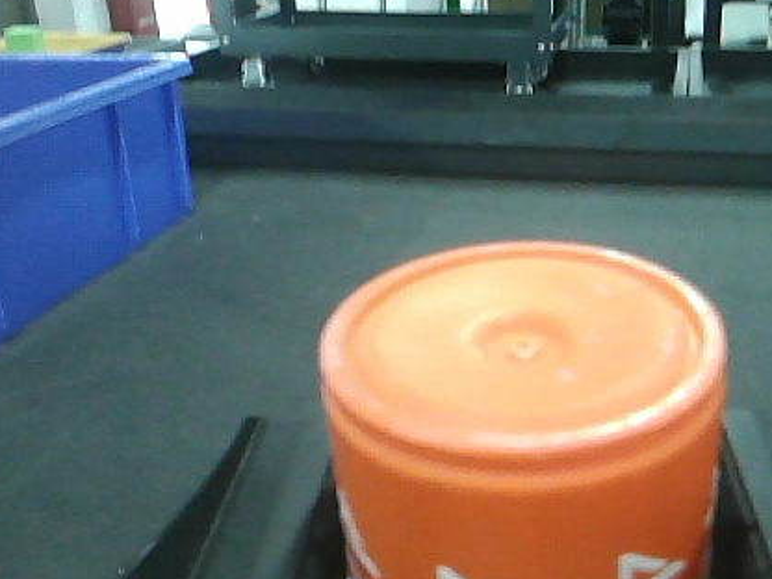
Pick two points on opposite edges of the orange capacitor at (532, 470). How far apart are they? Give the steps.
Real size: about 3.9 cm
Opposite edges: (334, 470), (717, 470)
Apparent size = 717 - 334 = 383 px
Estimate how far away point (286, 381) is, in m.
0.67
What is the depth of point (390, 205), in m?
1.02
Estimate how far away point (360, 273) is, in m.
0.85
